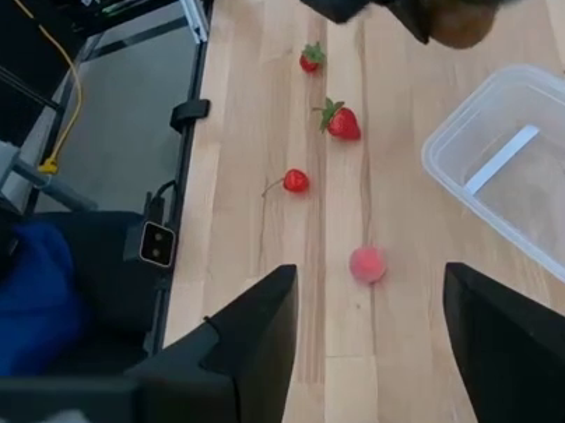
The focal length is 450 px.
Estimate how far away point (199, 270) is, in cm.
49.0
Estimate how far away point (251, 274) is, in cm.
46.3
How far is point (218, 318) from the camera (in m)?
0.075
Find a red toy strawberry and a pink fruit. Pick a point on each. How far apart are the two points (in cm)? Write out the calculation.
Red toy strawberry: at (339, 117), depth: about 45.6 cm
Pink fruit: at (367, 260), depth: about 39.4 cm
Gap in the image plane: about 13.8 cm
Depth gap = 45.6 - 39.4 = 6.2 cm
Distance = sqrt(gap in the image plane^2 + depth gap^2) = sqrt(13.8^2 + 6.2^2) = 15.1 cm
